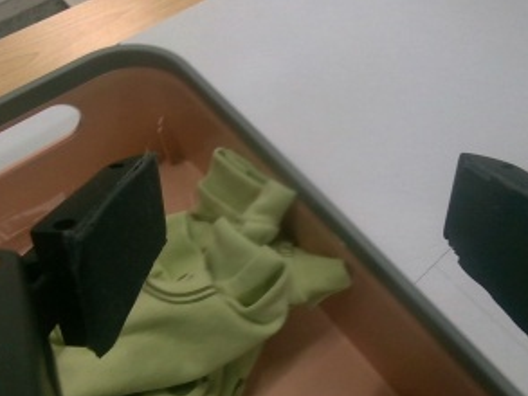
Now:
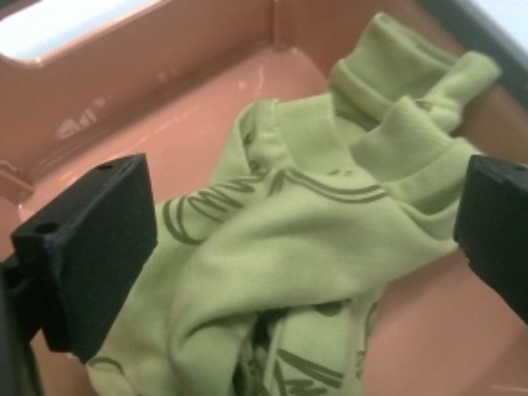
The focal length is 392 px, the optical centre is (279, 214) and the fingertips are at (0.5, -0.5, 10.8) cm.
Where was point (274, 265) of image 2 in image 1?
[119, 360]
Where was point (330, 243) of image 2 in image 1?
[174, 336]
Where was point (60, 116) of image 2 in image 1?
out of view
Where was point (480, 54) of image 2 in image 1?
[276, 182]
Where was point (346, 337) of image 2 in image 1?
out of view
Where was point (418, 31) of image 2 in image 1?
[247, 160]
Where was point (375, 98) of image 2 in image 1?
[225, 208]
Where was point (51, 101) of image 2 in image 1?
out of view
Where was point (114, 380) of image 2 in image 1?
out of view
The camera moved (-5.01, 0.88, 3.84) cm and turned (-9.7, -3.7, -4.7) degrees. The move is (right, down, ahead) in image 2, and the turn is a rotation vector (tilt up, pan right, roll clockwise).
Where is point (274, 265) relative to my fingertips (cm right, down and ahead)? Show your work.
In image 1: (119, 360)
Lens distortion: small
With the camera's turn undone = (119, 360) rotated by (9.7, 3.7, 4.7) degrees = (146, 274)
Disparity in x = 146 − 274 = -128 px
Pixels from centre = 146 − 279 = -133 px
Depth = (focal length × move right − pixels from centre × move ahead) / disparity = (392 × (-5.01) − (-133) × 3.84) / (-128) = (-1963.92 − (-510.72)) / (-128) = -1453.2 / (-128) = 11.4 cm
Right of the camera = (x − centre x) × depth / focal length = (274 − 279) × 11.4 / 392 = -0.1 cm
Down from the camera = (y − centre y) × depth / focal length = (265 − 214) × 11.4 / 392 = 1.5 cm
From the fingertips = (right, down, depth) − fingertips = (-0.1, 1.5, 11.4) − (0.5, -0.5, 10.8) = (-0.6, 2.0, 0.6) cm
Would closing now pinch that exact spot? no
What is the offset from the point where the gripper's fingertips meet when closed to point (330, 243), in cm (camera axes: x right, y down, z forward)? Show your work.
In image 1: (174, 336)
Lens distortion: small
With the camera's turn undone = (174, 336) rotated by (9.7, 3.7, 4.7) degrees = (197, 258)
Disparity in x = 197 − 330 = -133 px
Pixels from centre = 197 − 279 = -82 px
Depth = (focal length × move right − pixels from centre × move ahead) / disparity = (392 × (-5.01) − (-82) × 3.84) / (-133) = (-1963.92 − (-314.88)) / (-133) = -1649.04 / (-133) = 12.4 cm
Right of the camera = (x − centre x) × depth / focal length = (330 − 279) × 12.4 / 392 = 1.6 cm
Down from the camera = (y − centre y) × depth / focal length = (243 − 214) × 12.4 / 392 = 0.9 cm
From the fingertips = (right, down, depth) − fingertips = (1.6, 0.9, 12.4) − (0.5, -0.5, 10.8) = (1.1, 1.4, 1.6) cm
Would closing now pinch that exact spot? maybe
